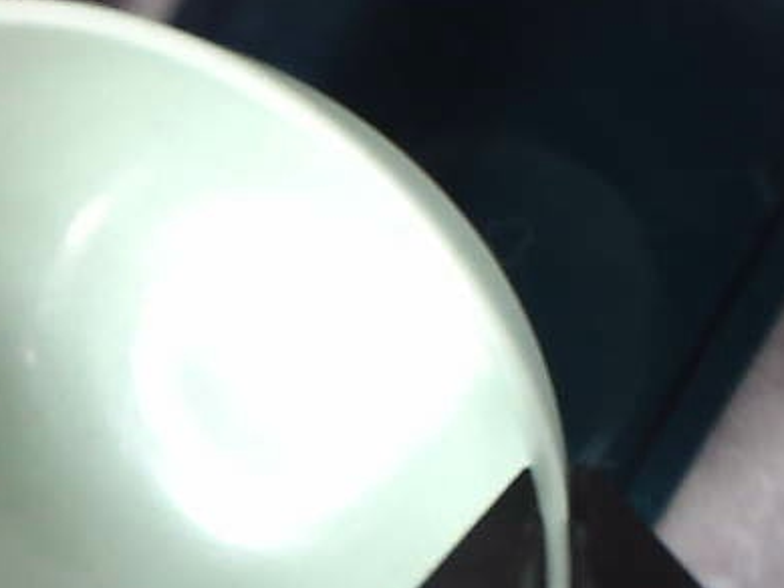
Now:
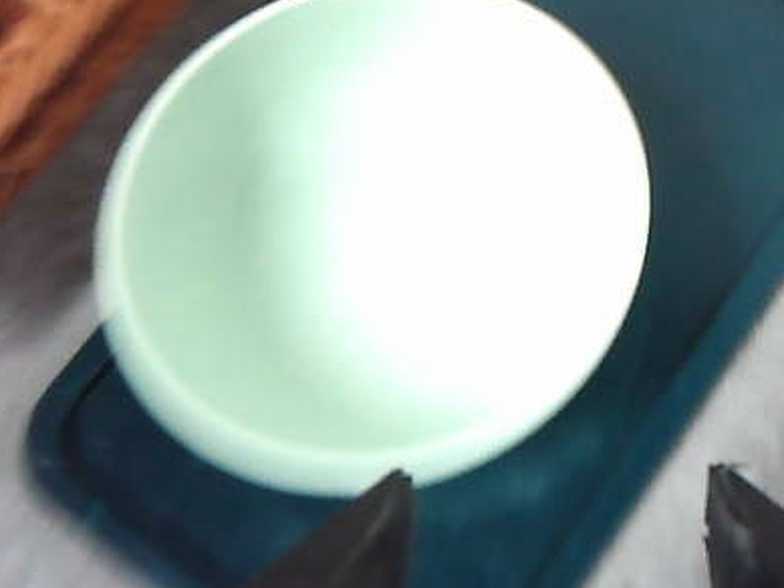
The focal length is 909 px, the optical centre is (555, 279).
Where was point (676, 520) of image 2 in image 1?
out of view
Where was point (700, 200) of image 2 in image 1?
[649, 245]
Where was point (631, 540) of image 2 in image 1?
out of view
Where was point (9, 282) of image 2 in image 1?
out of view
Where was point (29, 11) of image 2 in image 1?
out of view
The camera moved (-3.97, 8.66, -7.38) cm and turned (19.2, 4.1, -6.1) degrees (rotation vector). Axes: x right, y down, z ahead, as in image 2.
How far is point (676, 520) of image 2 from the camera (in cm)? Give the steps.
Match in image 1: out of view, so can't triangulate
Estimated depth ≈ 25.1 cm
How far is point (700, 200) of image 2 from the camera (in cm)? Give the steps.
Match in image 1: (649, 245)
Lens distortion: small
Without the rotation = (649, 245) rotated by (-19.2, -4.1, 6.1) degrees = (572, 564)
Parallax in y = 564 - 200 = 364 px
Pixels from centre = 564 - 279 = 285 px
Depth = (focal length * move down - pixels from centre * move ahead) / parallax = (909 * 8.66 - 285 * (-7.38)) / 364 = (7871.94 - (-2103.3)) / 364 = 9975.24 / 364 = 27.4 cm
